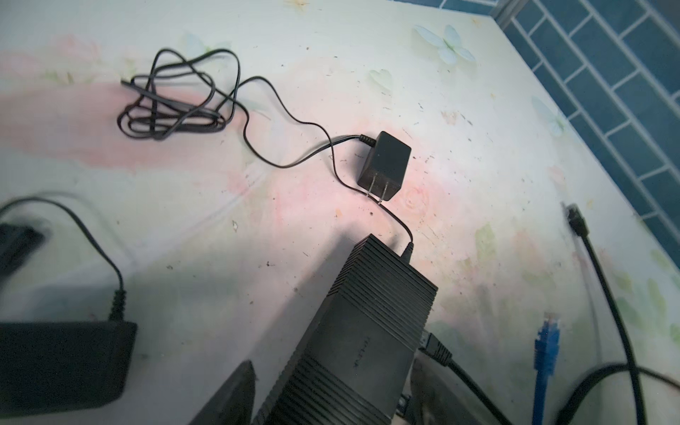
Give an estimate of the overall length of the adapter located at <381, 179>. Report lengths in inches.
2.2 inches
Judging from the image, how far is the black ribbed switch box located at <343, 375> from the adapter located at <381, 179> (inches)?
5.8 inches
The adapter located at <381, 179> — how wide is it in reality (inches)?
1.5 inches
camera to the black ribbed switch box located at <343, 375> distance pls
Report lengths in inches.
5.5 inches
